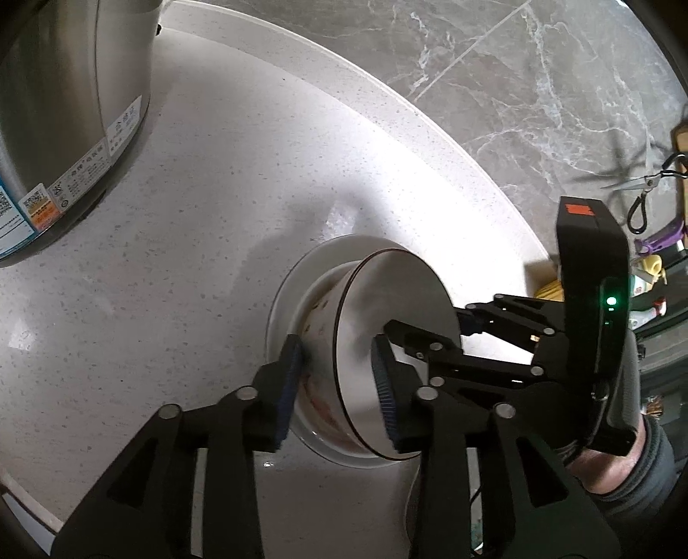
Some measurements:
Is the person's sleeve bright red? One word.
No
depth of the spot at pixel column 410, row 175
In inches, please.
16.6
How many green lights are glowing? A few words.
One green light
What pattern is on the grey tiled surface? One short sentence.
It has pale, marble-like veins.
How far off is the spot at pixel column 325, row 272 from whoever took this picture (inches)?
7.3
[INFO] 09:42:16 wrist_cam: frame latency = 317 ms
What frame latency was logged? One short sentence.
The logged frame latency was 317 ms.
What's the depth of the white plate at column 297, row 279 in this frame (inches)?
6.9
